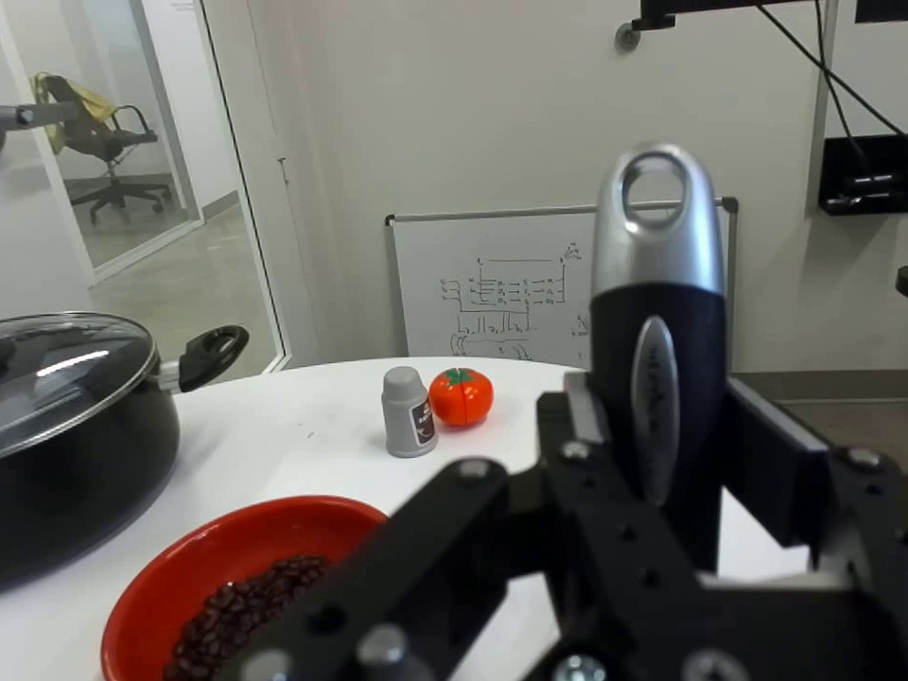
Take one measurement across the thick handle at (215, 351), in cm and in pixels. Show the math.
Actual span ≈ 6.2 cm
Edges: (178, 374), (248, 332)
Apparent span = √((248 - 178)² + (374 - 332)²) = 82 px
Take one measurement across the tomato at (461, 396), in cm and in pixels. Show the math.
Actual span ≈ 5.3 cm
Edges: (461, 368), (461, 426)
Apparent span = 426 - 368 = 58 px
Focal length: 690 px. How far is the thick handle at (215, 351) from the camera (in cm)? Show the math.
Distance = focal length × actual span / apparent span = 690 × 6.2 / 82 = 52.2 cm
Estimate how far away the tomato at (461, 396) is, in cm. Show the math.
Distance = focal length × actual span / apparent span = 690 × 5.3 / 58 = 63.1 cm
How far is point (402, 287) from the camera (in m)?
2.082
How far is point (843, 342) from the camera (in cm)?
212.9
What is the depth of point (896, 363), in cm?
215.7
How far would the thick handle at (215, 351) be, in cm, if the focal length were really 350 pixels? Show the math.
Distance = focal length × actual span / apparent span = 350 × 6.2 / 82 = 26.5 cm
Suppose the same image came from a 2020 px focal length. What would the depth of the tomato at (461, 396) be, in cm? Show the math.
Distance = focal length × actual span / apparent span = 2020 × 5.3 / 58 = 184.6 cm
